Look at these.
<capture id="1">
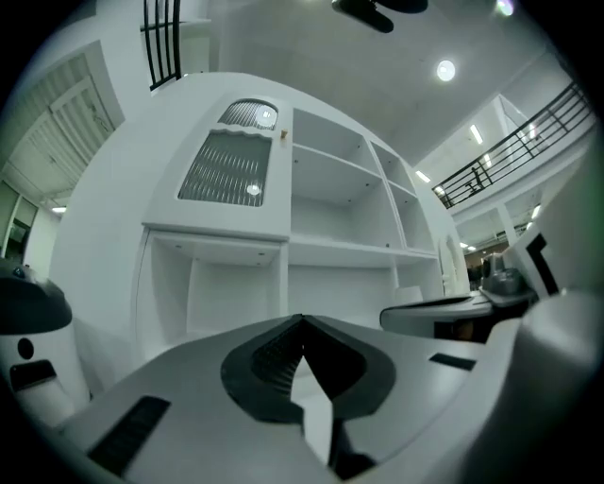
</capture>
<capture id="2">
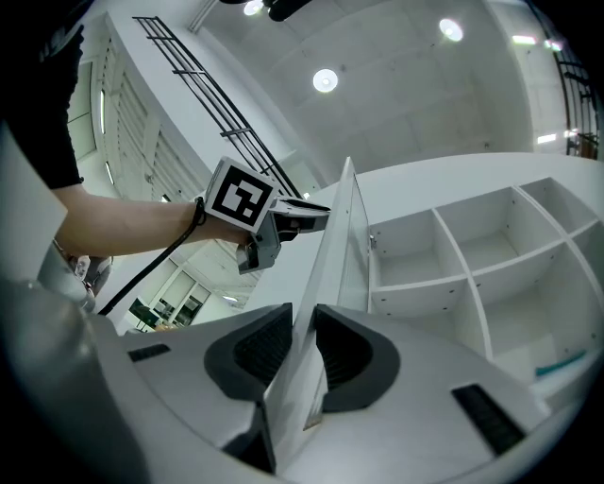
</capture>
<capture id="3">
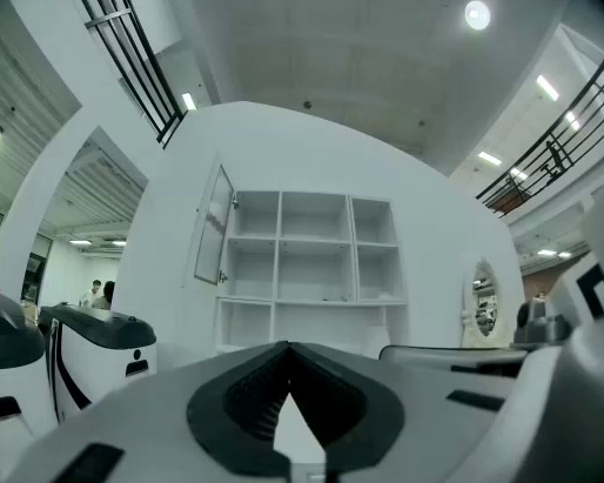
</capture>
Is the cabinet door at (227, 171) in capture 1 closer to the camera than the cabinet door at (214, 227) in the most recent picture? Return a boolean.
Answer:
True
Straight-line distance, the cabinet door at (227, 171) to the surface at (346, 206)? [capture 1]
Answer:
Approximately 577 millimetres.
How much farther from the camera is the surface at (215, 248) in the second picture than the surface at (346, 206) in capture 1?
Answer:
2059 millimetres.
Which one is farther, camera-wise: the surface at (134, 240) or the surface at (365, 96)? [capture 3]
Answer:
The surface at (365, 96).
